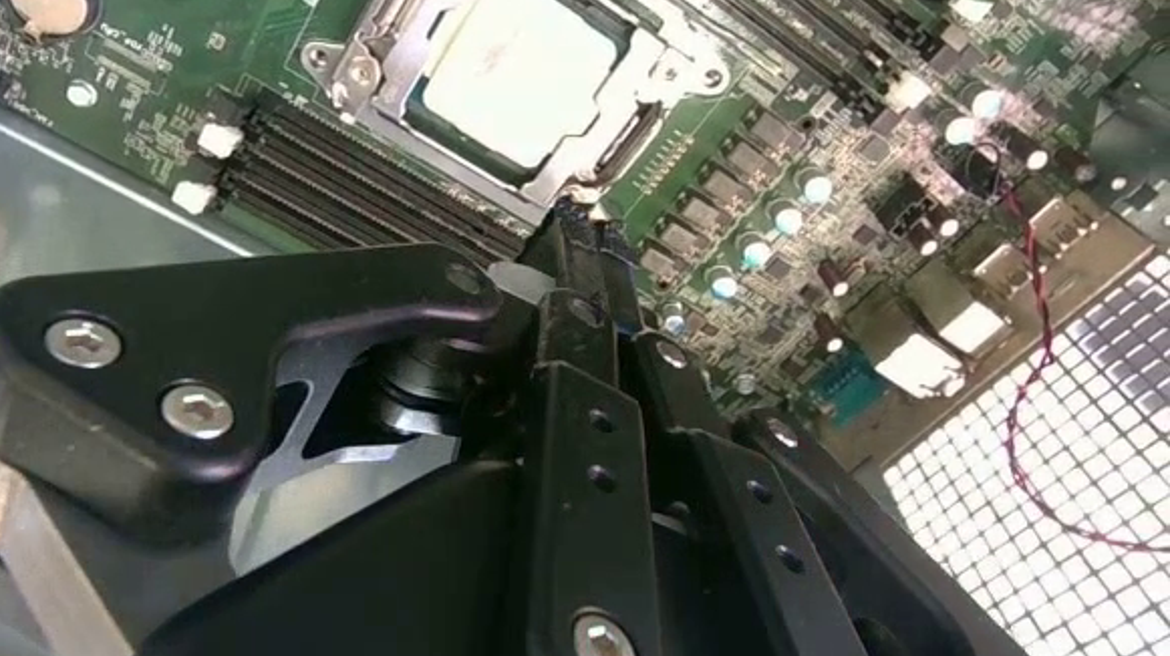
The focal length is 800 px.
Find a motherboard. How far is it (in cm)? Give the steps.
Location: (782, 43)
Edge pixels: (37, 121), (1094, 121)
Apparent size = 1094 - 37 = 1057 px
Physical size ~ 30.5 cm
Distance = focal length * physical size / apparent size = 800 * 30.5 / 1057 = 23.1 cm
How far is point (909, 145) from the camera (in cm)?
23.1
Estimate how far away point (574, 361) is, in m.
0.11
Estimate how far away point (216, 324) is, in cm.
8.0
